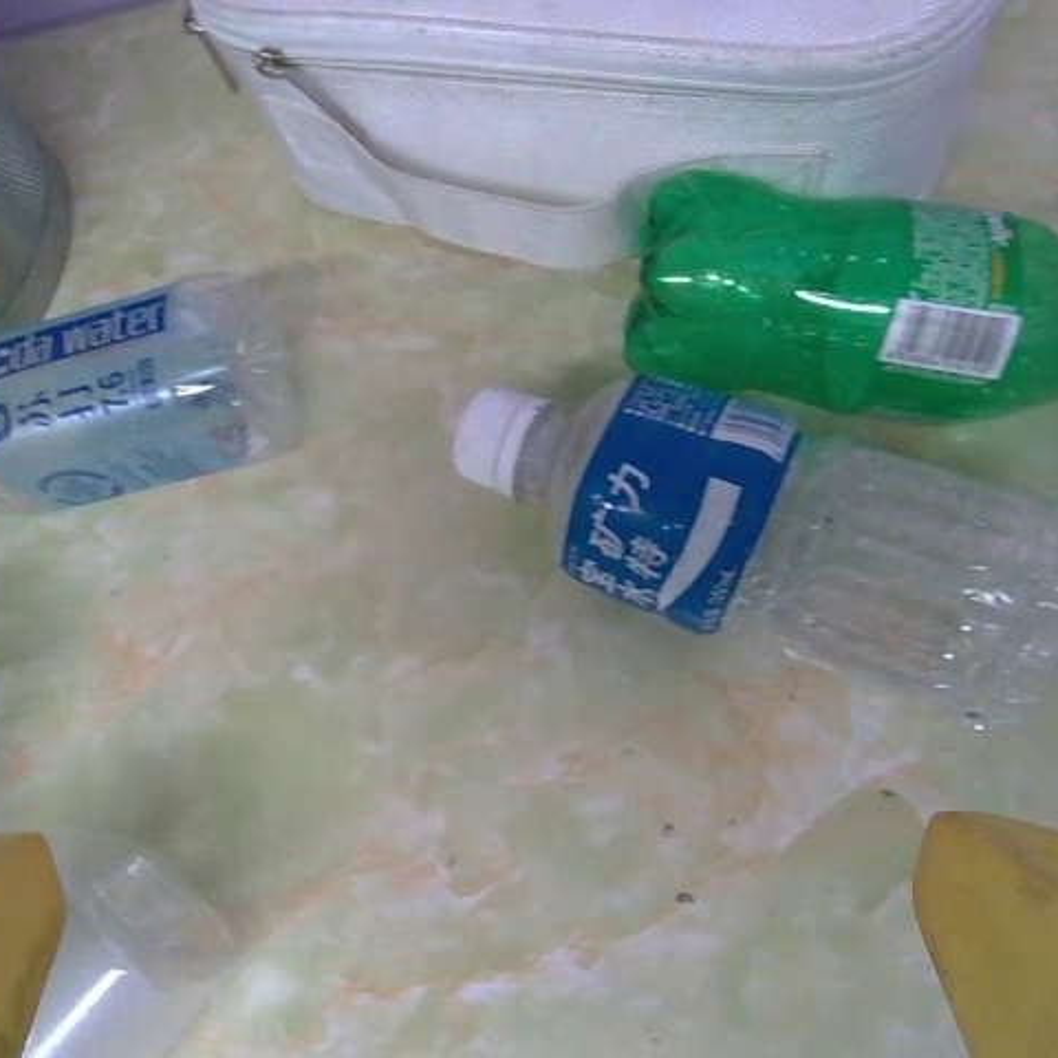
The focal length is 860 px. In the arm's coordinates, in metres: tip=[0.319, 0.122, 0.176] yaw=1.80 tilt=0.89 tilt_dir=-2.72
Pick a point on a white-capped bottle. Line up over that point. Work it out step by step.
White-capped bottle: pixel (706, 519)
Where the gripper would land: (627, 901)
Offset right in the image: about 0.033 m
Offset up in the image: about 0.084 m
Image right, in the arm's axes = (cos(yaw), sin(yaw)) = (cos(1.80), sin(1.80)) = (-0.227, 0.974)
Image up, in the arm's axes = (-sin(yaw), cos(yaw)) = (-0.974, -0.227)
Move = offset right * image right + offset up * image up = 0.033 * (-0.227, 0.974) + 0.084 * (-0.974, -0.227) = (-0.089, 0.013) m
New position = tip + move = (0.319, 0.122) + (-0.089, 0.013) = (0.230, 0.135) m
Distance to move = sqrt((-0.089)^2 + 0.013^2) = 0.090 m
Lined up already (within 0.02 m)? 0.090 >= 0.02, so no
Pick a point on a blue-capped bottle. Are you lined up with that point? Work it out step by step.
Blue-capped bottle: pixel (89, 419)
Where the gripper would land: (627, 901)
Offset right in the image: about -0.153 m
Offset up in the image: about 0.146 m
Image right, in the arm's axes = (cos(yaw), sin(yaw)) = (cos(1.80), sin(1.80)) = (-0.227, 0.974)
Image up, in the arm's axes = (-sin(yaw), cos(yaw)) = (-0.974, -0.227)
Move = offset right * image right + offset up * image up = -0.153 * (-0.227, 0.974) + 0.146 * (-0.974, -0.227) = (-0.107, -0.182) m
New position = tip + move = (0.319, 0.122) + (-0.107, -0.182) = (0.212, -0.060) m
Distance to move = sqrt((-0.107)^2 + (-0.182)^2) = 0.211 m
Lined up (within 0.02 m)? 0.211 >= 0.02, so no
